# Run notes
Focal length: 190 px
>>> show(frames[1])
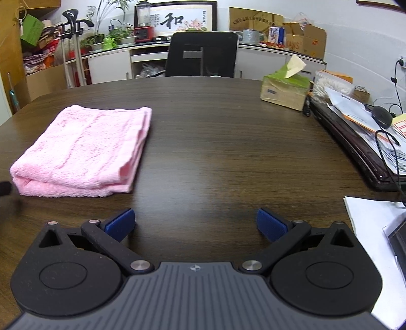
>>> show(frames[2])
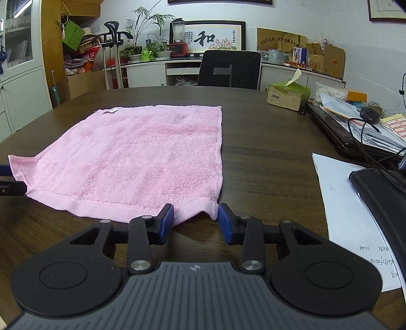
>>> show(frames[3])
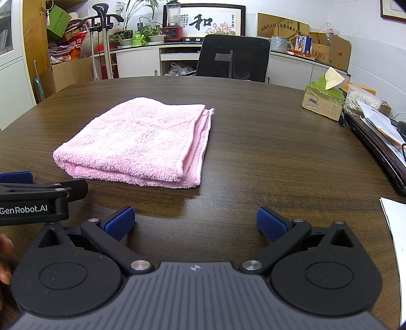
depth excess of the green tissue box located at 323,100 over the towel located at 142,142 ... 12.4cm
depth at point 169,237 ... 13.6cm
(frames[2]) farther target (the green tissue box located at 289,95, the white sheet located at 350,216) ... The green tissue box
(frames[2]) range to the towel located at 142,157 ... 24.1cm
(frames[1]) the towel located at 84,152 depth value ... 18.3cm
